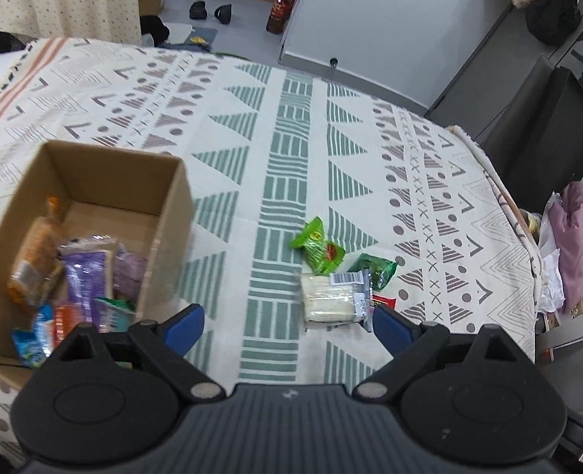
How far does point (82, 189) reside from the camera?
0.228 m

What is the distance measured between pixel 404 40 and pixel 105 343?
61.48 inches

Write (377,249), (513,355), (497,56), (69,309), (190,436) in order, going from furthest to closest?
(497,56)
(377,249)
(69,309)
(513,355)
(190,436)

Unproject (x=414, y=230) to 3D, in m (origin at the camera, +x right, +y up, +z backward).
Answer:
(0.173, 0.010, -0.376)

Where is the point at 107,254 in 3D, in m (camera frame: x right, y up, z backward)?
(-0.159, -0.014, -0.210)

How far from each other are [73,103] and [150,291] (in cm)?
39.9

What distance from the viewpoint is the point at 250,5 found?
1627mm

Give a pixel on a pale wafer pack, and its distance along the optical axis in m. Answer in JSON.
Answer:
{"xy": [331, 298], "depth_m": 0.261}

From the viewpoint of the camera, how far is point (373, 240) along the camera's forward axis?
34.5cm

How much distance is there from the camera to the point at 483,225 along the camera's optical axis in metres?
0.424

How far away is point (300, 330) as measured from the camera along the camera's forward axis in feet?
0.869

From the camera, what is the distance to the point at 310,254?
29.1cm

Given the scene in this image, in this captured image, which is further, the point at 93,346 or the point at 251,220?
the point at 251,220

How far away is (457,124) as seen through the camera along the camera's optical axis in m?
1.182

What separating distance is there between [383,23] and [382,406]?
150.7 centimetres

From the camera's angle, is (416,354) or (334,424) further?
(416,354)

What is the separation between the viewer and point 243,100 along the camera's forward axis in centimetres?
40.9

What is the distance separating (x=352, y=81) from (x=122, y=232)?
144.1 cm
